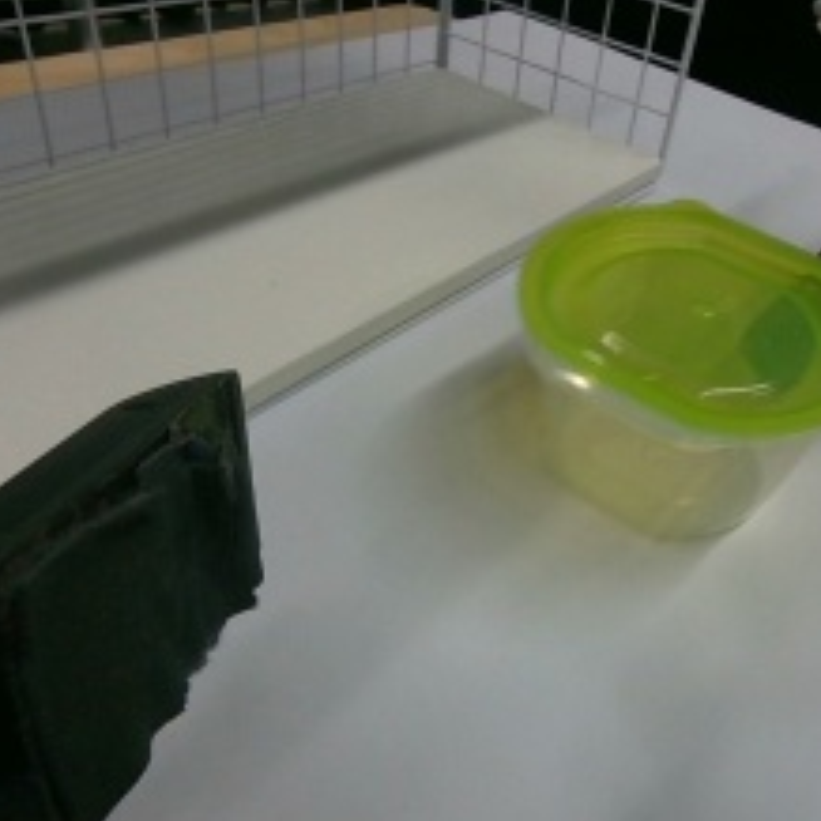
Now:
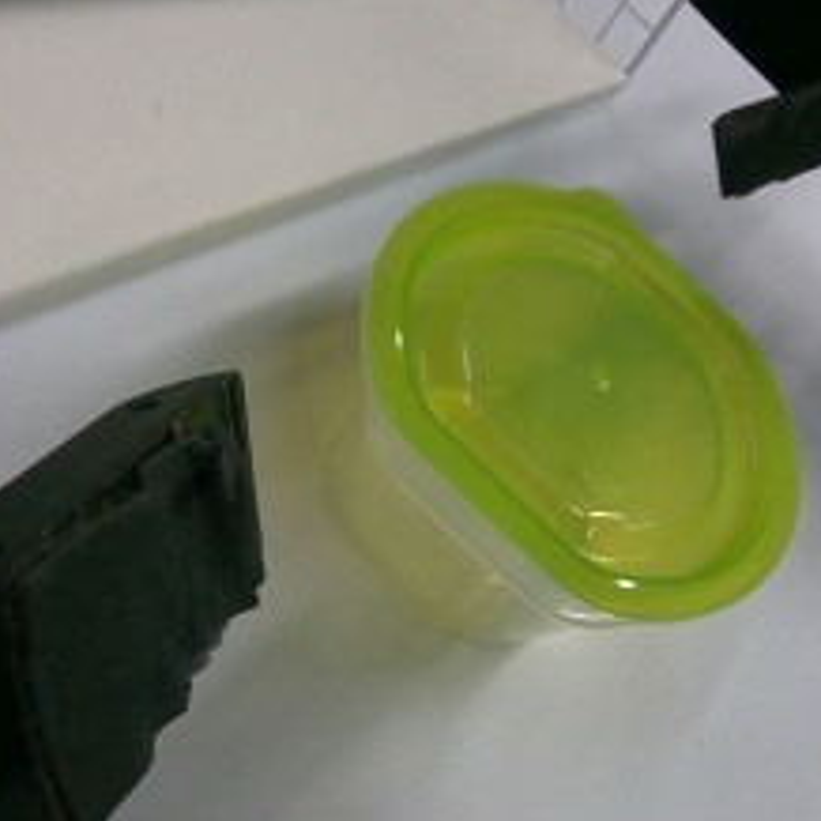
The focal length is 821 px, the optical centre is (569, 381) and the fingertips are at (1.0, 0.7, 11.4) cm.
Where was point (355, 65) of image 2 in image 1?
[425, 215]
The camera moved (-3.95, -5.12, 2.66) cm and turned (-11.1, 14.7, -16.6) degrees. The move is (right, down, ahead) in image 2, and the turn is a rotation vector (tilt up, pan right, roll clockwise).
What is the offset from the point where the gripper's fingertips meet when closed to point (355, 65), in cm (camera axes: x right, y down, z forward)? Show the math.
Same point in image 1: (425, 215)
Lens distortion: small
With the camera's turn undone = (425, 215) rotated by (11.1, -14.7, 16.6) degrees = (265, -52)
Parallax in y = -52 - 65 = -117 px
Pixels from centre = -52 - 381 = -433 px
Depth = (focal length * move down - pixels from centre * move ahead) / parallax = (821 * (-5.12) - (-433) * 2.66) / (-117) = (-4203.52 - (-1151.78)) / (-117) = -3051.74 / (-117) = 26.1 cm
Right of the camera = (x - centre x) * depth / focal length = (355 - 569) * 26.1 / 821 = -6.8 cm
Down from the camera = (y - centre y) * depth / focal length = (65 - 381) * 26.1 / 821 = -10.0 cm
From the fingertips = (right, down, depth) - fingertips = (-6.8, -10.0, 26.1) - (1.0, 0.7, 11.4) = (-7.8, -10.7, 14.7) cm
Would closing now pinch that exact spot? no
